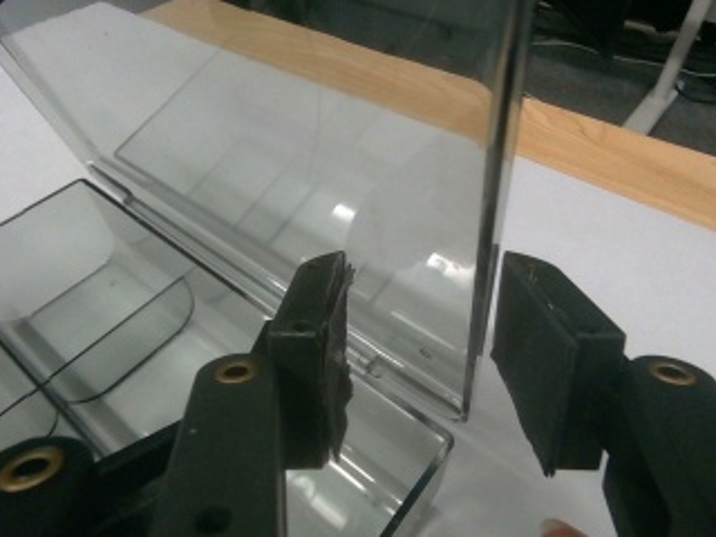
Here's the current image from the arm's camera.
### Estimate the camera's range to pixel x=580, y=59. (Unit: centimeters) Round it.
Somewhere near 164 centimeters.

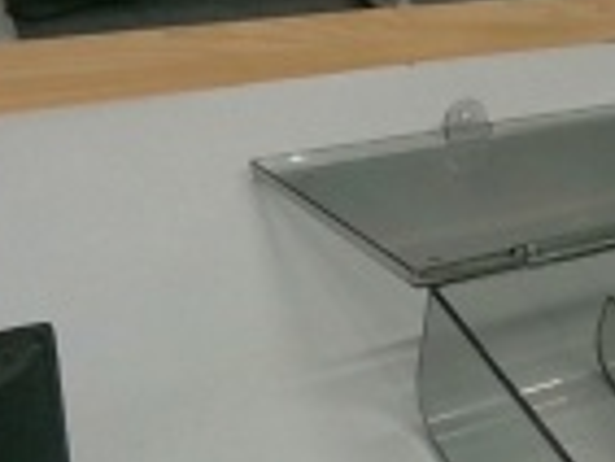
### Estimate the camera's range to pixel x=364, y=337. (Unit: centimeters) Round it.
Somewhere near 28 centimeters.

